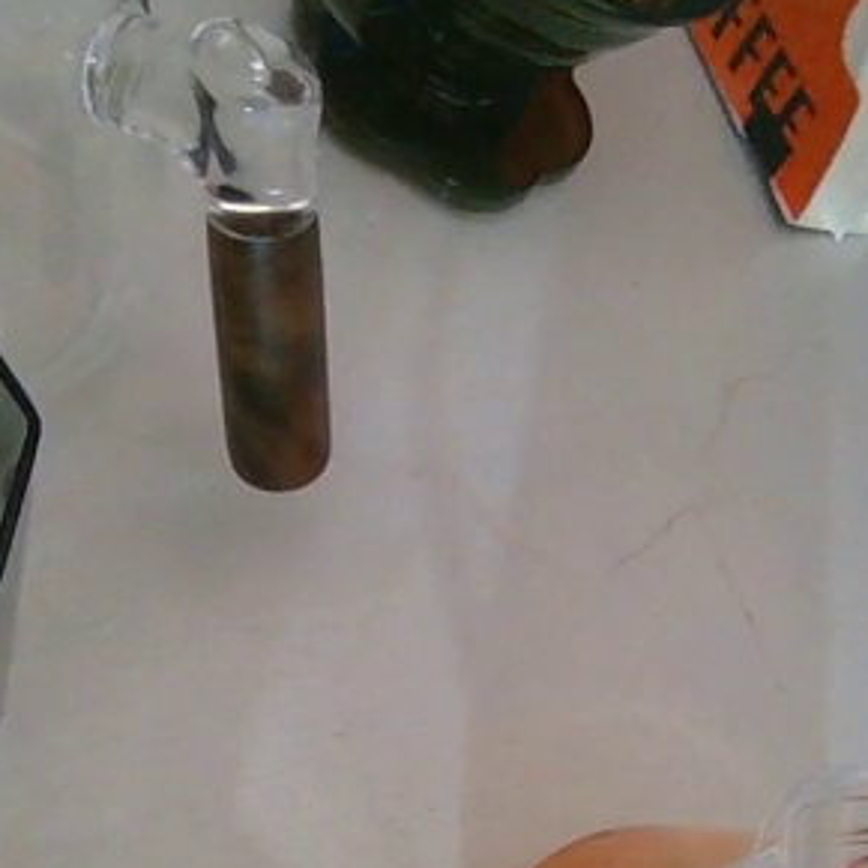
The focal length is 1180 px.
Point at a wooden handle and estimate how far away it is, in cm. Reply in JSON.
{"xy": [264, 255], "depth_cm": 20.5}
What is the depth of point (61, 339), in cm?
27.5
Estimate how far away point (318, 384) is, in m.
0.234
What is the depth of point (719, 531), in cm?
34.4
